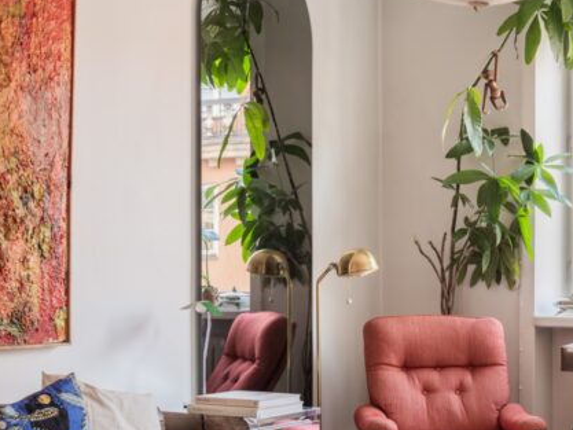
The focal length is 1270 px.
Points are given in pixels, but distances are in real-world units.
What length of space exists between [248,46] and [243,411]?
65.3 inches

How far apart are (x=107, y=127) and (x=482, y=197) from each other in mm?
2020

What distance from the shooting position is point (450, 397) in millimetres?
5824

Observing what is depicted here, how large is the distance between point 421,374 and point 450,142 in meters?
1.30

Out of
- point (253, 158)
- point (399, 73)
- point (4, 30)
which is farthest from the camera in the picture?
point (399, 73)

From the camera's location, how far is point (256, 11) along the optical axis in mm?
5715

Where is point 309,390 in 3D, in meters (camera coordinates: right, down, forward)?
(0.11, 0.80, 5.78)

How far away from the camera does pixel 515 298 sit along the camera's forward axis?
247 inches

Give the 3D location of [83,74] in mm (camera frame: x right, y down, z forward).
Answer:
(-745, -516, 4837)

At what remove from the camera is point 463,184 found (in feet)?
20.7

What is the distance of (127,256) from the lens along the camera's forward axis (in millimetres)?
5006

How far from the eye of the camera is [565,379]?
6.34m

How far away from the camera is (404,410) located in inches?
225

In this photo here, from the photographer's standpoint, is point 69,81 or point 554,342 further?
point 554,342

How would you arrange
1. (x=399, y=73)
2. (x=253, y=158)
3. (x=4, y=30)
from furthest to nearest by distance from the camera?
1. (x=399, y=73)
2. (x=253, y=158)
3. (x=4, y=30)

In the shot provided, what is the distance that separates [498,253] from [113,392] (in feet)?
7.93

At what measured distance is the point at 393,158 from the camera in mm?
6646

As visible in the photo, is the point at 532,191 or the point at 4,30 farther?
the point at 532,191

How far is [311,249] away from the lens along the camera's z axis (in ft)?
19.5

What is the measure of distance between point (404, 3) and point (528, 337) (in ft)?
6.13

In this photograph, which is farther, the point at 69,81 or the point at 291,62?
the point at 291,62

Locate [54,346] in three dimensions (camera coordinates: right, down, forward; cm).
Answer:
(-82, 47, 464)

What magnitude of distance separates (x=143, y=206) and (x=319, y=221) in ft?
3.86
